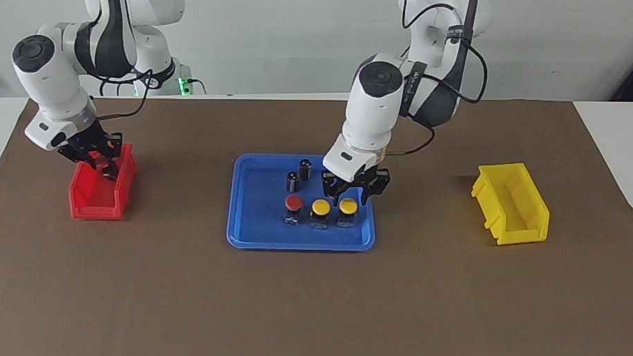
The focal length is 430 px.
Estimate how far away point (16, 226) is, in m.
0.99
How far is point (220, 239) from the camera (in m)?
0.98
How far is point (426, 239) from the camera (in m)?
0.99
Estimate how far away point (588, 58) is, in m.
1.95
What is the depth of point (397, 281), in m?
0.93
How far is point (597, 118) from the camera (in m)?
1.23
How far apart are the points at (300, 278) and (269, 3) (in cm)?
118.6
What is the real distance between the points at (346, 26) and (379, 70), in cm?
119.4
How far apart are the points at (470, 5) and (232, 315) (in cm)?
73.0
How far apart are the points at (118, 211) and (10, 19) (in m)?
1.22
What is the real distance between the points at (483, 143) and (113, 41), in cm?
93.9
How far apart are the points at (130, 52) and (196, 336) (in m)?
0.56
